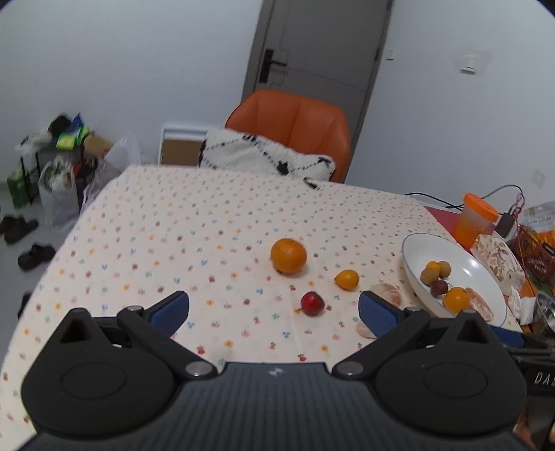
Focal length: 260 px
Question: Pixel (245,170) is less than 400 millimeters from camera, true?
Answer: no

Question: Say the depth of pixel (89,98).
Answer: ~1212 millimeters

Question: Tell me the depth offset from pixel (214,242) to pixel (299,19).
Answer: ~902 millimeters

